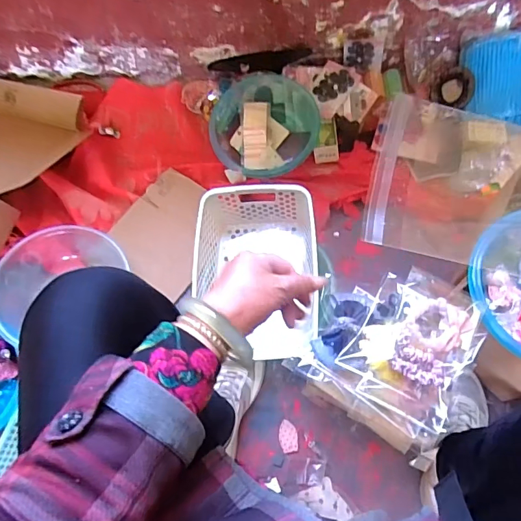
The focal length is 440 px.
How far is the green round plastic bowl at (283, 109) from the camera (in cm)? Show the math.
Opposite edges: (208, 125), (320, 125)
True size ≈ 24.0 cm
Size in the image = 320 - 208 = 112 px
Depth = focal length × true size / size in the image = 440 × 24.0 / 112 = 94.3 cm
